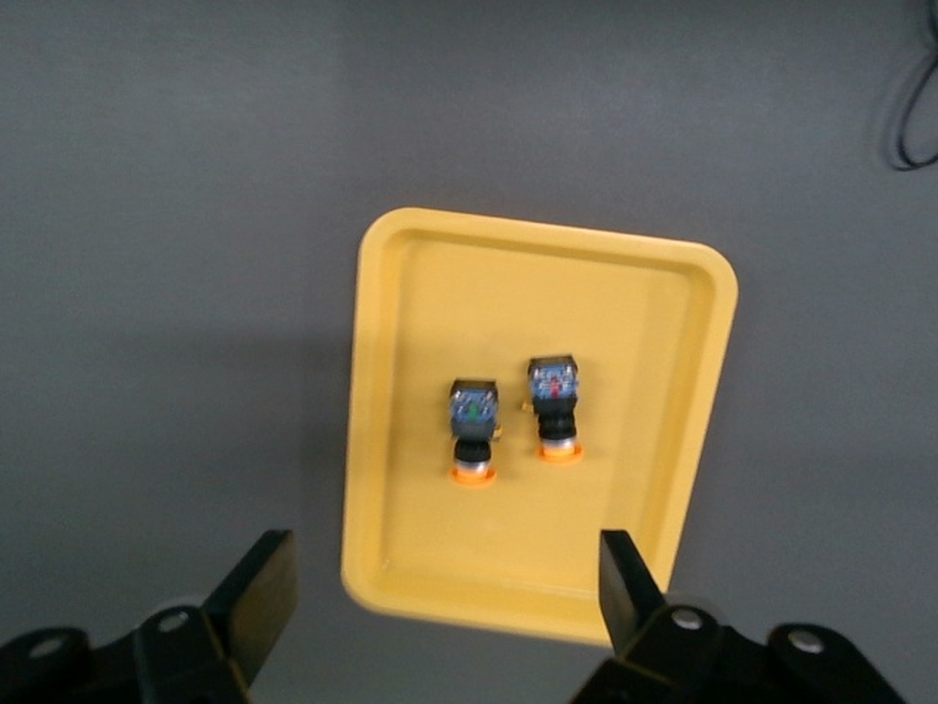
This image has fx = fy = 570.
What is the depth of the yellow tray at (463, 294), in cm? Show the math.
Actual size ~ 26.5 cm
Opposite edges: (351, 401), (699, 451)
Size in the image = sqrt((699 - 351)**2 + (451 - 401)**2) = 352 px
Depth = focal length * actual size / size in the image = 570 * 26.5 / 352 = 42.9 cm
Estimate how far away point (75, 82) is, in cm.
41.5
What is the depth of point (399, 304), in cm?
43.5
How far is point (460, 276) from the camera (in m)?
0.43
